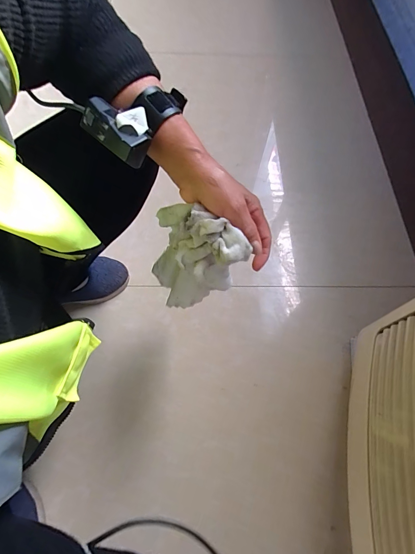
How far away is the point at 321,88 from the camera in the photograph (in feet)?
3.802

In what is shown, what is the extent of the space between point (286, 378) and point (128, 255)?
16.48 inches

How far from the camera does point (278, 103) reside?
116.5 cm

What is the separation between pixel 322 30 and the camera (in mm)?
1190

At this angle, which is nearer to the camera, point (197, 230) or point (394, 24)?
point (197, 230)

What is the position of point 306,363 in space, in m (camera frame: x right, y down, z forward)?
(0.192, 0.169, 0.621)

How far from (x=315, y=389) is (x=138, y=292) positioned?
1.309 ft

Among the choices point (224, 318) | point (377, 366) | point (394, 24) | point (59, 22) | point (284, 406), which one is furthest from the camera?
point (394, 24)

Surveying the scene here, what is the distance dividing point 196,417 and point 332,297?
0.372 metres

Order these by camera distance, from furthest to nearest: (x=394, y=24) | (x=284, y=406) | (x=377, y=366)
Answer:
(x=394, y=24)
(x=284, y=406)
(x=377, y=366)

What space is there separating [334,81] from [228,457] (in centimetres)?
123.0

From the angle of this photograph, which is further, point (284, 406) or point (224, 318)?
point (224, 318)

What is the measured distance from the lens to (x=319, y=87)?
1162mm

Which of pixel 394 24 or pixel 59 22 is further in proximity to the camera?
pixel 394 24

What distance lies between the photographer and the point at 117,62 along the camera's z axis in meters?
0.315

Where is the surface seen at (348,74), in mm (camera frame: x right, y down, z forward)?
(485, -698, 1099)

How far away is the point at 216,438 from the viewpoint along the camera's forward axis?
56.2 centimetres

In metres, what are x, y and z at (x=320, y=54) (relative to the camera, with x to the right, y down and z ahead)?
(0.406, -0.799, 1.146)

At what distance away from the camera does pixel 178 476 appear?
1.766 ft

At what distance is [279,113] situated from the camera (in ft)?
3.716

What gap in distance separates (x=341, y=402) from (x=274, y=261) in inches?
12.29

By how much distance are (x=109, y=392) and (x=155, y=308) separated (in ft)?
0.590

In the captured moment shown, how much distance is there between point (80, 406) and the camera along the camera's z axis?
1.821ft
